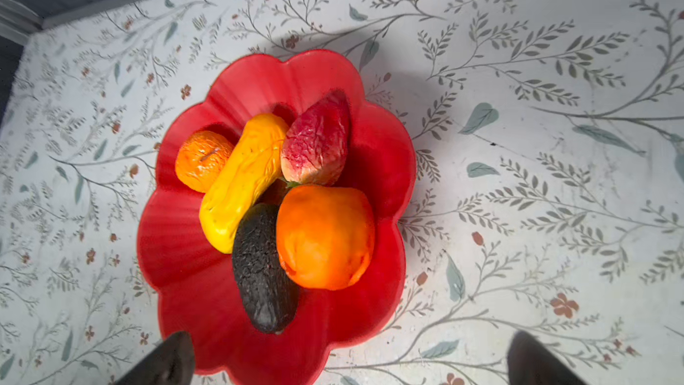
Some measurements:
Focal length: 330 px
sideways offset of the strawberry from fingertips (cm): left 3.1
nearer to end effector the fruit bowl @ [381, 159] vs the long fruit: fruit bowl
tool tip to the avocado (cm): 16.8
the strawberry forward separation from fingertips along the gripper's axis (cm): 17.1
